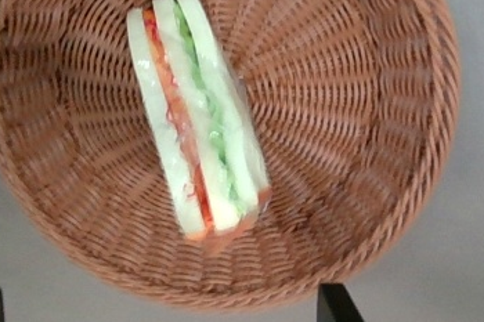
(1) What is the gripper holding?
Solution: Nothing.
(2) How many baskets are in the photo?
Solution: There is one basket.
(3) How distant is the basket at 367,24 from the gripper fingertips, in centimeters?
Solution: ~23.9 centimeters.
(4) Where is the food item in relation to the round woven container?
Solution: The sandwich is inside the brown basket.
